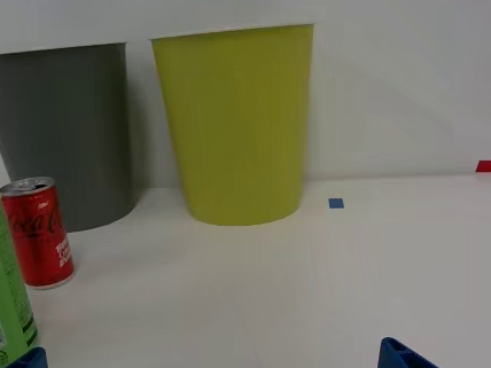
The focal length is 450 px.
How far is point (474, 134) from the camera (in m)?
0.66
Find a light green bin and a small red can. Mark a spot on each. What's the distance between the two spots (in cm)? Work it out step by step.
Light green bin: pixel (238, 122), depth ≈ 51.1 cm
Small red can: pixel (40, 241), depth ≈ 43.8 cm
Offset in the image plane ≈ 23.7 cm
Depth offset = 51.1 − 43.8 = 7.3 cm
Total distance = √(offset in the image plane² + depth offset²) = √(23.7² + 7.3²) = 24.8 cm
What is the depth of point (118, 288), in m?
0.45
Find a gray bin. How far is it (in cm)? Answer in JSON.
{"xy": [75, 118], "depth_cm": 53.8}
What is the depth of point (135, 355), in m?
0.35
